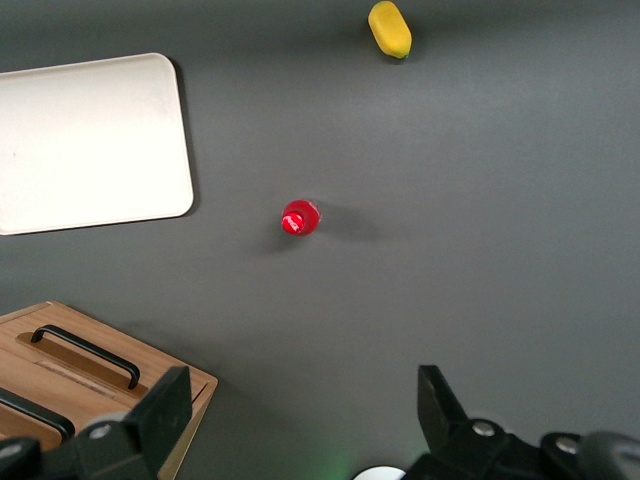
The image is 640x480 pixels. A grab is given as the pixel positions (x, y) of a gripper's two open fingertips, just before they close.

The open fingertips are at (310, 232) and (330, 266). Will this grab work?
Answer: No

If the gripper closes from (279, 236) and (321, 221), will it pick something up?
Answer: Yes

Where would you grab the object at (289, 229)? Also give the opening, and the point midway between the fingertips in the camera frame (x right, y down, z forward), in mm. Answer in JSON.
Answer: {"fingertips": [[288, 201], [309, 235]], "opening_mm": 52, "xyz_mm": [-33, -28, 500]}

